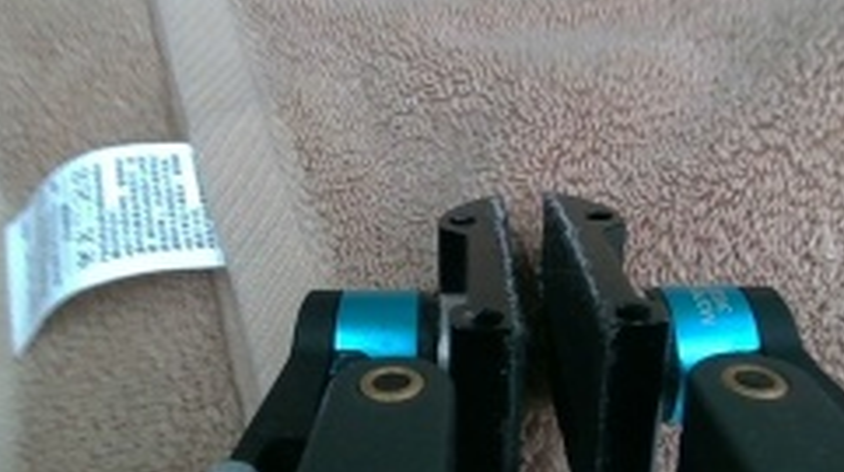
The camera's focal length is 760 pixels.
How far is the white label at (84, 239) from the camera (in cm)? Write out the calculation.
True span ≈ 3.8 cm
Edges: (10, 272), (196, 191)
Apparent span = √((196 − 10)² + (272 − 191)²) = 203 px
Depth = focal length × true span / apparent span = 760 × 3.8 / 203 = 14.2 cm
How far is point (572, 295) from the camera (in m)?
0.090
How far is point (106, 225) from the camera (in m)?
0.146
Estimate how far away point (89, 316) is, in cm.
14.1
